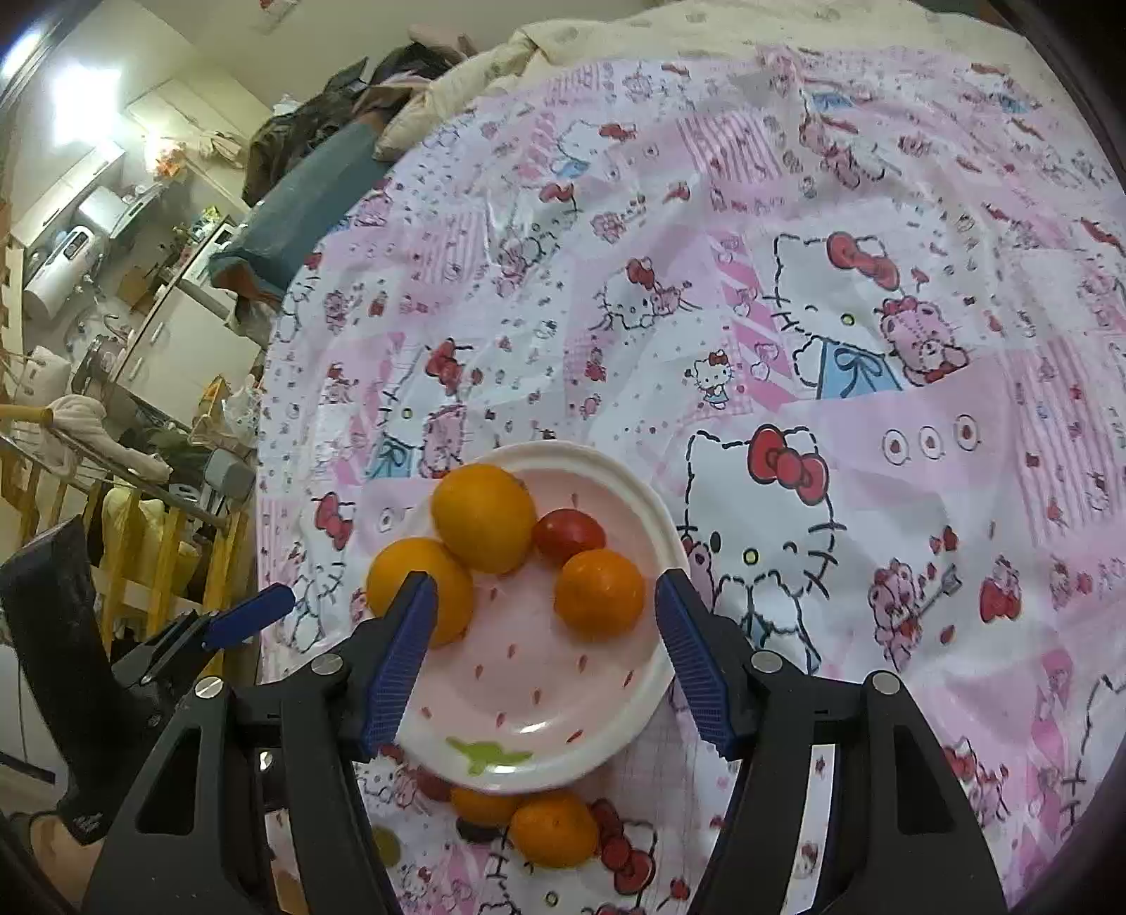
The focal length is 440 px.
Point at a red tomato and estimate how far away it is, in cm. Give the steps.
Position in the image: (564, 532)
Endpoints: (536, 547), (595, 521)
Size in pixels = √((595 − 536)² + (547 − 521)²) = 64 px
Actual size ≈ 3.5 cm
Distance = focal length × actual size / size in pixels = 440 × 3.5 / 64 = 24.1 cm
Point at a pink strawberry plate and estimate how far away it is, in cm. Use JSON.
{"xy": [521, 707], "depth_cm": 20.9}
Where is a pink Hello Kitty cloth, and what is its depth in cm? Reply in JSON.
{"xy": [827, 291], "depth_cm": 20.8}
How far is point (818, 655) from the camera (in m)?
0.148
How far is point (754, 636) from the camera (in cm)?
16.5
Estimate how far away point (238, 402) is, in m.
1.606
